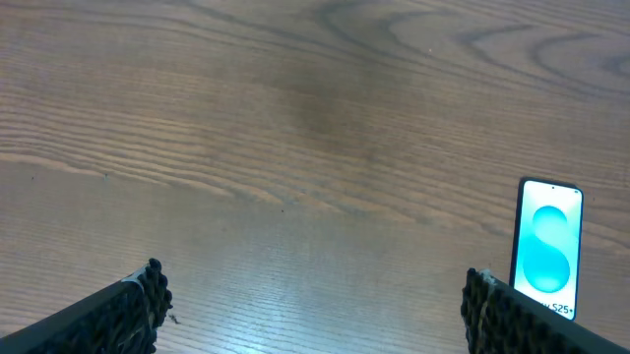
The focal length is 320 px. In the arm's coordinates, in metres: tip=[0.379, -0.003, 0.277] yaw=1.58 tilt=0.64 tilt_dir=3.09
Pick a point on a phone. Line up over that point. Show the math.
Phone: at (547, 230)
Spot straight below the gripper: (305, 249)
Offset right in the image ≈ 0.289 m
Offset up in the image ≈ 0.024 m
Image right, in the arm's axes = (cos(yaw), sin(yaw)) = (cos(1.58), sin(1.58)) = (-0.009, 1.000)
Image up, in the arm's axes = (-sin(yaw), cos(yaw)) = (-1.000, -0.009)
Move = offset right × image right + offset up × image up = 0.289 × (-0.009, 1.000) + 0.024 × (-1.000, -0.009) = (-0.027, 0.289) m
Goal = tip + move = (0.379, -0.003) + (-0.027, 0.289) = (0.352, 0.286) m
Length of the move = √((-0.027)² + 0.289²) = 0.290 m
Lined up before the move (within 0.02 m)? 0.290 ≥ 0.02, so no
